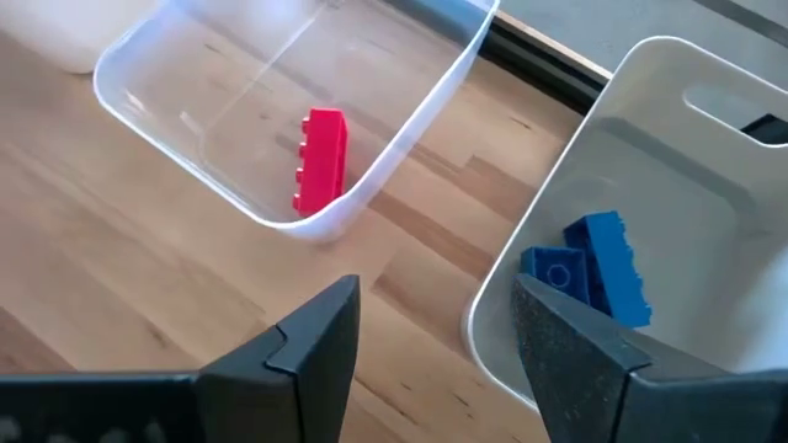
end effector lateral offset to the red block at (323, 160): 6 centimetres to the left
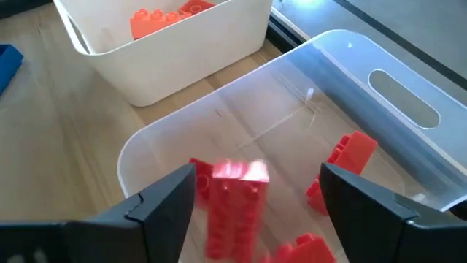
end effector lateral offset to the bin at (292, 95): 5 centimetres to the right
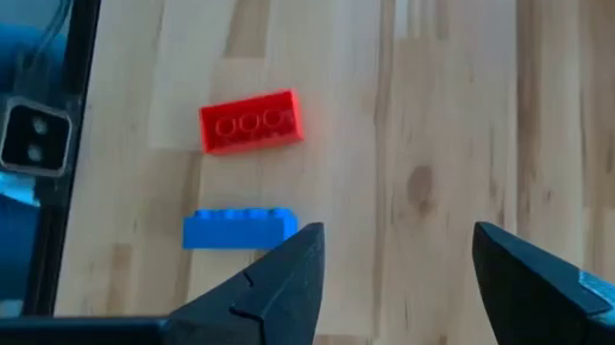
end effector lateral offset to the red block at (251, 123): 9 centimetres to the left
